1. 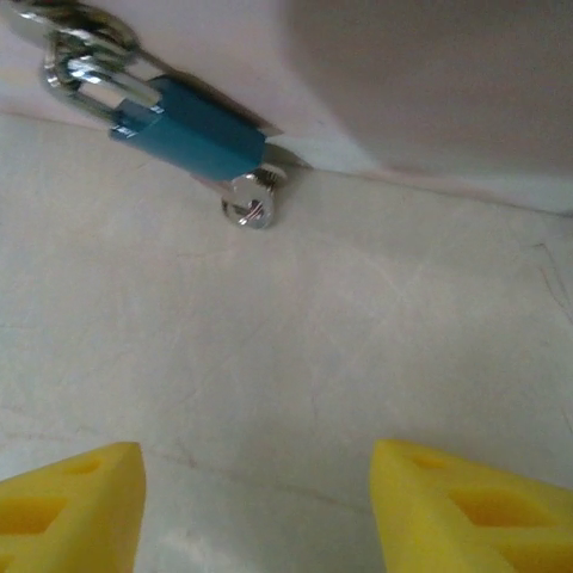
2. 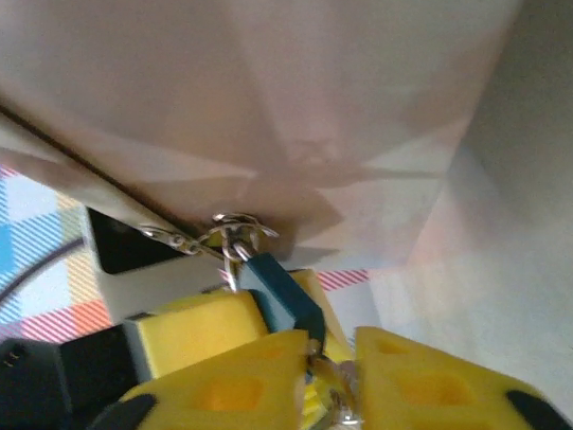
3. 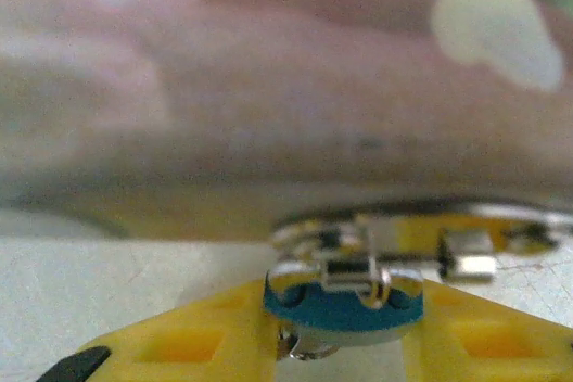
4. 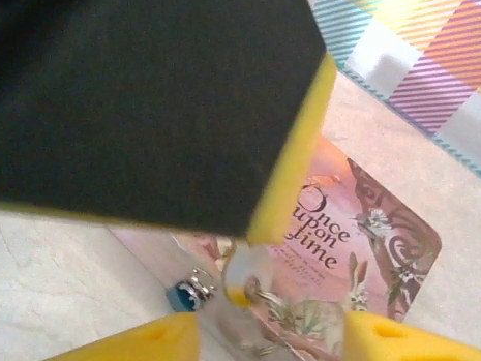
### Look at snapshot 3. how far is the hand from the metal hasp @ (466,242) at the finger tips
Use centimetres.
Around 5.3 centimetres.

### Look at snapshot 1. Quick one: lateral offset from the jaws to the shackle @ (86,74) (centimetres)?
2.8 centimetres left.

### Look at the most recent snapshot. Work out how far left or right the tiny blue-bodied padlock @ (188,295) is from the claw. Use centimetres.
5.6 centimetres left.

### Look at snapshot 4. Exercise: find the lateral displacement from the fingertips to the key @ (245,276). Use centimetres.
1.4 centimetres left.

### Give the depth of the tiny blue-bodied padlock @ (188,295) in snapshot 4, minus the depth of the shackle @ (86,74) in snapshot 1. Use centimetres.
21.5 centimetres.

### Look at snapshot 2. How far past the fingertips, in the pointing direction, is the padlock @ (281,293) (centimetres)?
Around 0.9 centimetres.

